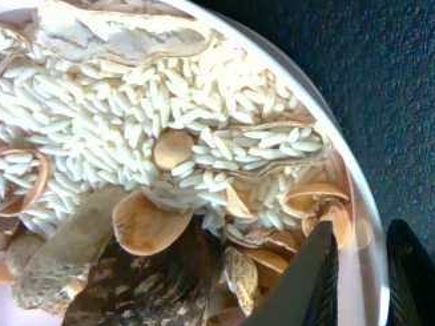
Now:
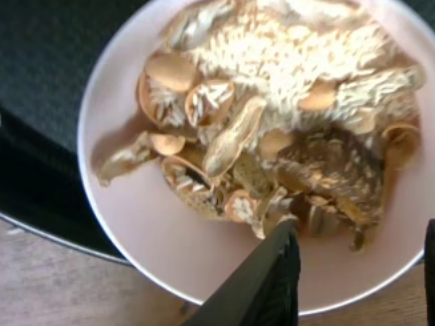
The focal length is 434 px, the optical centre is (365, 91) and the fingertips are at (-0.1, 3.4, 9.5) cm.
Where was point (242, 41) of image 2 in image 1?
[38, 89]
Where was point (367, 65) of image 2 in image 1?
[239, 104]
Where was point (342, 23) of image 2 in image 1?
[178, 45]
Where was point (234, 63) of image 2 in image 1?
[35, 121]
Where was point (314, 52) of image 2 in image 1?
[146, 93]
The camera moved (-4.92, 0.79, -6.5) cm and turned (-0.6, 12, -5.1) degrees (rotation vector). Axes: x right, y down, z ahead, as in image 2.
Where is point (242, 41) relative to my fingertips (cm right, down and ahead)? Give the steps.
Same point in image 1: (38, 89)
Lens distortion: small
Corrected for the turn = (38, 89) rotated by (0.6, -12, 5.1) degrees = (-132, 43)
Shift in x = -132 - 242 = -374 px
Pixels from centre = -132 - 365 = -497 px
Depth = (focal length · move right - pixels from centre · move ahead) / shift = (434 · (-4.92) - (-497) · (-6.5)) / (-374) = (-2135.28 - 3230.5) / (-374) = -5365.78 / (-374) = 14.3 cm
Right of the camera = (x - centre x) · depth / focal length = (242 - 365) · 14.3 / 434 = -4.1 cm
Down from the camera = (y - centre y) · depth / focal length = (41 - 91) · 14.3 / 434 = -1.6 cm
From the fingertips = (right, down, depth) - fingertips = (-4.1, -1.6, 14.3) - (-0.1, 3.4, 9.5) = (-4.0, -5.0, 4.8) cm
Between the fingers? no
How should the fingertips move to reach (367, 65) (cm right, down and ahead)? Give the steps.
Same point in image 1: (239, 104)
Lens distortion: small
Corrected for the turn = (239, 104) rotated by (0.6, -12, 5.1) degrees = (132, 84)
Shift in x = 132 - 367 = -235 px
Pixels from centre = 132 - 365 = -233 px
Depth = (focal length · move right - pixels from centre · move ahead) / shift = (434 · (-4.92) - (-233) · (-6.5)) / (-235) = (-2135.28 - 1514.5) / (-235) = -3649.78 / (-235) = 15.5 cm
Right of the camera = (x - centre x) · depth / focal length = (367 - 365) · 15.5 / 434 = 0.1 cm
Down from the camera = (y - centre y) · depth / focal length = (65 - 91) · 15.5 / 434 = -0.9 cm
From the fingertips = (right, down, depth) - fingertips = (0.1, -0.9, 15.5) - (-0.1, 3.4, 9.5) = (0.2, -4.3, 6.0) cm
Between the fingers? no
